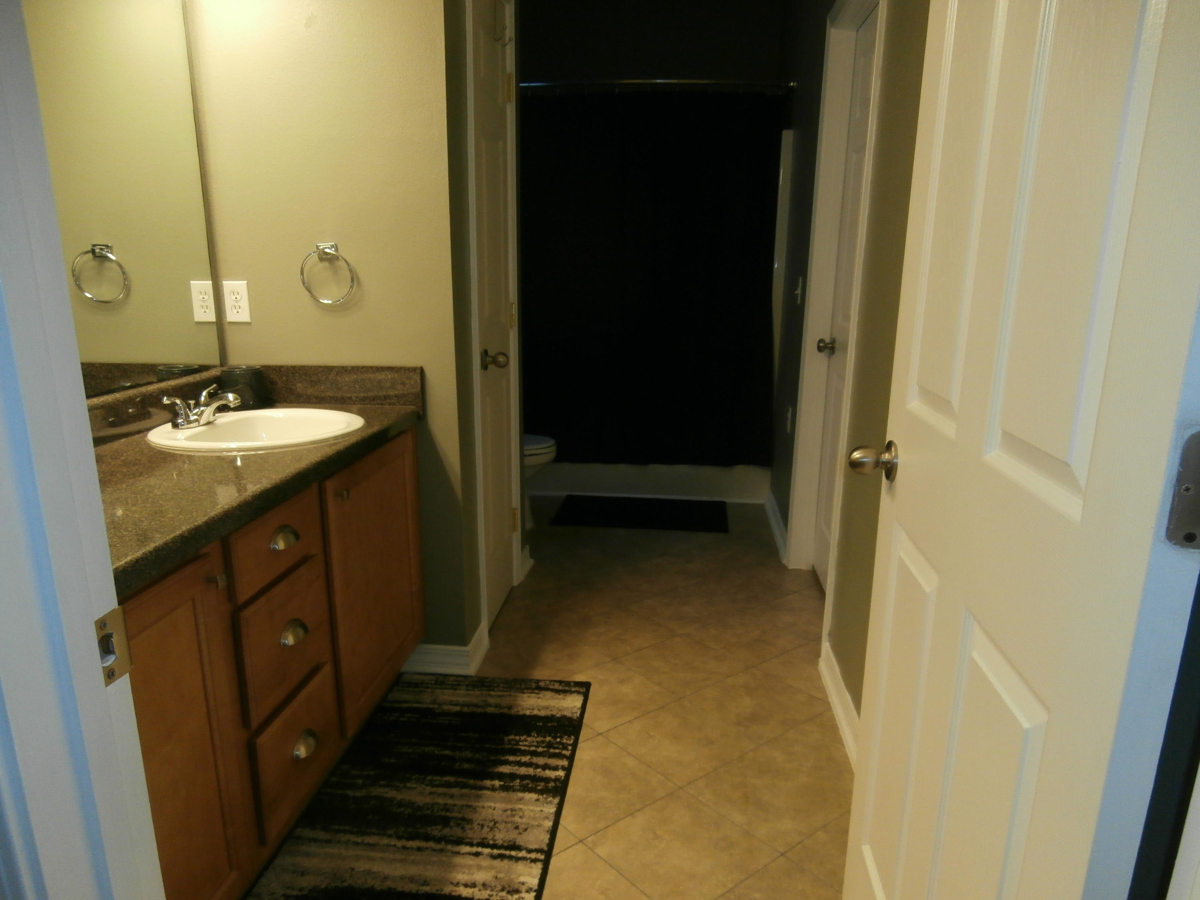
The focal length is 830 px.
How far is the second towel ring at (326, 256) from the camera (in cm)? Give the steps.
Edges: (328, 242), (328, 304)
Real size ≈ 17.1 cm
Size in the image = 304 - 242 = 62 px
Distance from the camera = focal length × real size / size in the image = 830 × 17.1 / 62 = 228.9 cm
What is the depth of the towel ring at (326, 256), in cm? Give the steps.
Edges: (328, 242), (328, 305)
Real size ≈ 17.1 cm
Size in the image = 305 - 242 = 63 px
Distance from the camera = focal length × real size / size in the image = 830 × 17.1 / 63 = 225.3 cm
